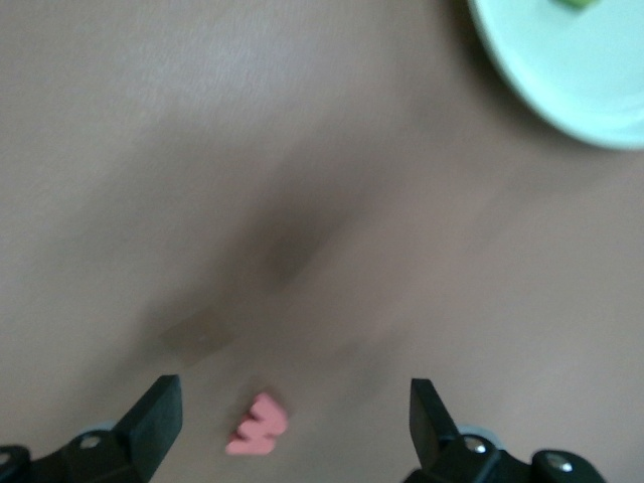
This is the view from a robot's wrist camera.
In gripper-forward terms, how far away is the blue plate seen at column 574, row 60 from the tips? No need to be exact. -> Around 4 cm
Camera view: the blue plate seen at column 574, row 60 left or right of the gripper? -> Right
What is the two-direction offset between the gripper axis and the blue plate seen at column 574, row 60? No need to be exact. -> 13 cm right, then 15 cm up
